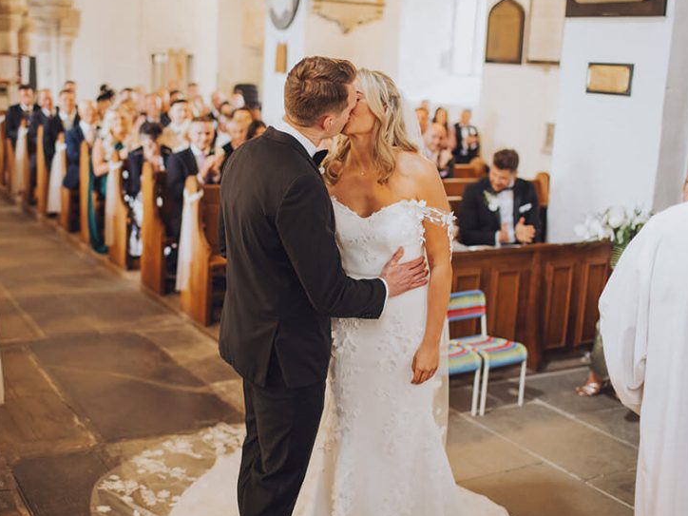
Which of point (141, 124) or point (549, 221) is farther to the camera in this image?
point (141, 124)

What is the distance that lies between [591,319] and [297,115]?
444cm

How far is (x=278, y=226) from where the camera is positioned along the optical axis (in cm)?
262

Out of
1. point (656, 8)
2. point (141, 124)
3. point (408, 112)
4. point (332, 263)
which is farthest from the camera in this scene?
point (141, 124)

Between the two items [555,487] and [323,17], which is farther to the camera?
[323,17]

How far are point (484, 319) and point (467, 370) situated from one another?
0.58 m

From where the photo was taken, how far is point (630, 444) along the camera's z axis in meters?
4.99

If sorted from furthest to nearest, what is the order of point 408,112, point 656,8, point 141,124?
point 141,124
point 656,8
point 408,112

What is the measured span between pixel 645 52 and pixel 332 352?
407 centimetres

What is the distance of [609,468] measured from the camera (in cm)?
467

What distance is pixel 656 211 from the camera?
6.30 m

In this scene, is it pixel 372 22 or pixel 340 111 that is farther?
pixel 372 22

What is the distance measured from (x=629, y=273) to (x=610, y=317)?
0.58 feet

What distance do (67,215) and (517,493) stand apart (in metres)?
7.11

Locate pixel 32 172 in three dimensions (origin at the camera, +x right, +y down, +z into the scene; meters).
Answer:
(-4.13, -1.13, 11.42)

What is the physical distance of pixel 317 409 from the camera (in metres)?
2.92

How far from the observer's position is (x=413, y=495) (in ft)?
10.8

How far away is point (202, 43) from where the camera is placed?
15737 millimetres

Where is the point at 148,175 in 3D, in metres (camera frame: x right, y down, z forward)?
(-1.69, -0.71, 7.50)

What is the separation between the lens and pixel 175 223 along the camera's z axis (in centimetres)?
759

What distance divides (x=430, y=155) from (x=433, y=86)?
4.97 meters

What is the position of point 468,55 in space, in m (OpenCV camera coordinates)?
(1.91, -3.13, 13.60)

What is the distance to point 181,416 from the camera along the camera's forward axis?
5.00 metres
